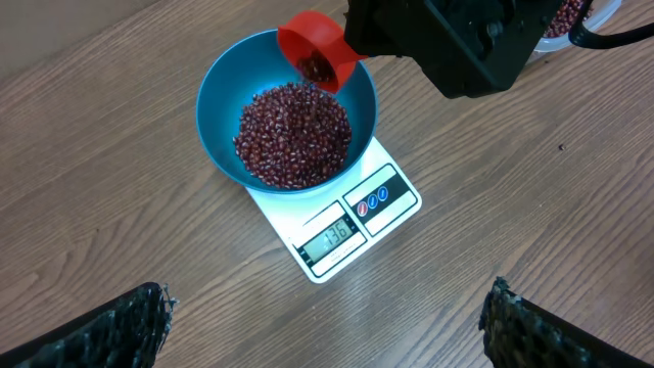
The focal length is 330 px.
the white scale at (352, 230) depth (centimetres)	35.9
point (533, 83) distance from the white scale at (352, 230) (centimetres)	30.9
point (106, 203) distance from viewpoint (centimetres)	38.2
